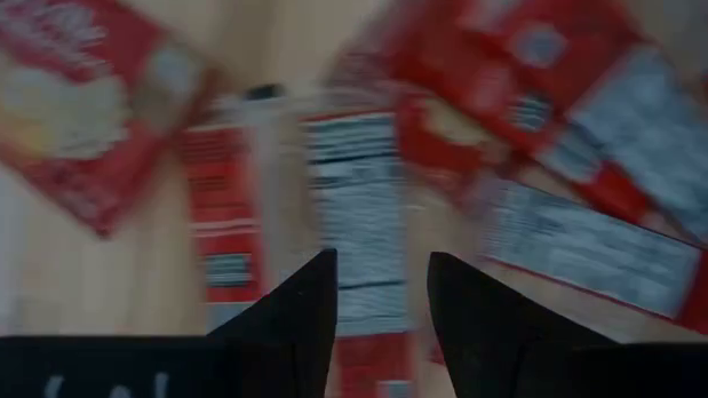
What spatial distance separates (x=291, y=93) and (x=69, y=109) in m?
0.101

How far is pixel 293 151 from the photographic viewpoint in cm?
18.1

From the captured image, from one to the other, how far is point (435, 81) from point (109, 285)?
0.193 meters

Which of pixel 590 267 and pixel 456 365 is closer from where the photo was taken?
pixel 456 365

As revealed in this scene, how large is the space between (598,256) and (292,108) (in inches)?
6.49

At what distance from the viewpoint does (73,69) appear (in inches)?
6.55

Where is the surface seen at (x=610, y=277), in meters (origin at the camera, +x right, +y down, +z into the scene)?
(0.124, 0.038, 0.177)

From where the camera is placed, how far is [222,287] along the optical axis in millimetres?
181

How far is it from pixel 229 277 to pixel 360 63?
0.119 m

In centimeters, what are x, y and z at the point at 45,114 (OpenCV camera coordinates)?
(-14.2, -3.9, 17.0)

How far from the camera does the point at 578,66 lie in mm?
167

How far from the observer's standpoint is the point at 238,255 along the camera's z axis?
17.9 cm

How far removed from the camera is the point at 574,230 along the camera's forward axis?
176mm

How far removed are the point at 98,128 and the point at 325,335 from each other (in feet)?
0.513

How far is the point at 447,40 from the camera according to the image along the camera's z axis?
0.163 metres

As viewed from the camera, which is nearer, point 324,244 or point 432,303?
point 432,303

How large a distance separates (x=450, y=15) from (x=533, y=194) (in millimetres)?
91

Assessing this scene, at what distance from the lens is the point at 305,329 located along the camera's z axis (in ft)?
0.206

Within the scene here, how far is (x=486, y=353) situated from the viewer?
7.1cm

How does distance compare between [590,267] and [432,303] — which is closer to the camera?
[432,303]

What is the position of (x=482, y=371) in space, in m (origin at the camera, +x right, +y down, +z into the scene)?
(0.026, 0.034, 0.073)
